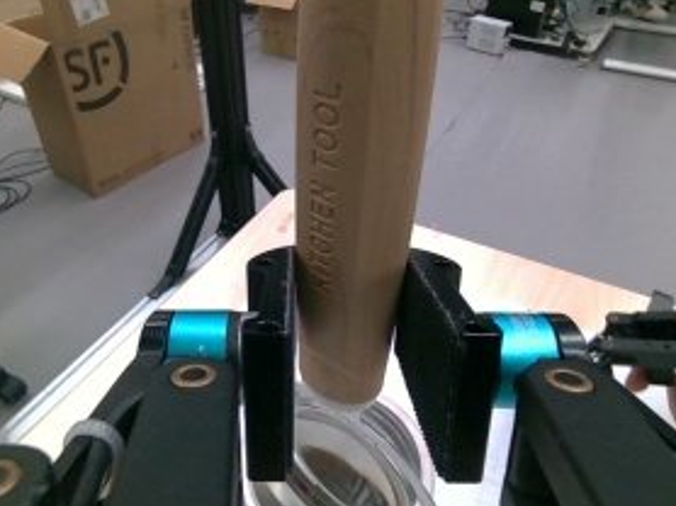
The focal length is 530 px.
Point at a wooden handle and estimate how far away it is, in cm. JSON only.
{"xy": [370, 15], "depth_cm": 7.3}
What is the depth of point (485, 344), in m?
0.076
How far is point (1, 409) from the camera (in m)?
1.166
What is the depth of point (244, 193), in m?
1.514
